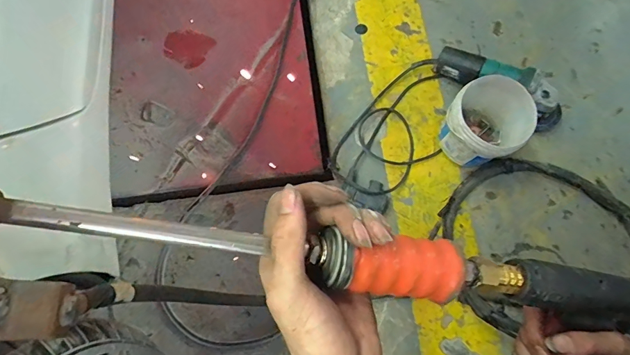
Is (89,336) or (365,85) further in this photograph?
(365,85)

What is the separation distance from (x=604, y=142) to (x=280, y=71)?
72.9 cm

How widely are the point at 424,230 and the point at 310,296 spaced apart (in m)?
0.562

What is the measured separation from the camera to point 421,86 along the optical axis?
0.858 meters

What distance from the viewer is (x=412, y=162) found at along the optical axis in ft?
2.648

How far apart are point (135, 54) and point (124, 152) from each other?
0.223 m

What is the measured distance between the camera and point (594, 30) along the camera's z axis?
935 millimetres

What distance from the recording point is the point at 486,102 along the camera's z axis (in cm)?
77.0

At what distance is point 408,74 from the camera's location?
2.842ft

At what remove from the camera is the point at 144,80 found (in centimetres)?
88.6

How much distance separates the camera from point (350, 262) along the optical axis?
270mm

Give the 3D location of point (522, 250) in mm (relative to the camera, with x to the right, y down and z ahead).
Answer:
(403, 141, 748)

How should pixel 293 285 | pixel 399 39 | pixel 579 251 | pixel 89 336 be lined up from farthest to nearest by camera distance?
pixel 399 39 > pixel 579 251 > pixel 89 336 > pixel 293 285

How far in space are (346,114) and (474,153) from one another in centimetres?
27.0

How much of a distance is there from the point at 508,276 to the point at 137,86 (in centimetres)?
82.3

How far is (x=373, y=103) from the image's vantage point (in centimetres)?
85.6

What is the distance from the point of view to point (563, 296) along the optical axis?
1.080 feet

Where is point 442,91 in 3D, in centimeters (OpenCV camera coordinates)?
(27.4, -18.5, 84.9)

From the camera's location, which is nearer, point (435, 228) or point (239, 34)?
point (435, 228)

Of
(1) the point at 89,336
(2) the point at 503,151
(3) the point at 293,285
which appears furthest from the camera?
(2) the point at 503,151

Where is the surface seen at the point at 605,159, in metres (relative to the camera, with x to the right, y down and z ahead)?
(0.630, -0.039, 0.834)

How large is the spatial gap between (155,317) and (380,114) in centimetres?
58.3

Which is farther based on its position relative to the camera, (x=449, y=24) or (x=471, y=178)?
(x=449, y=24)
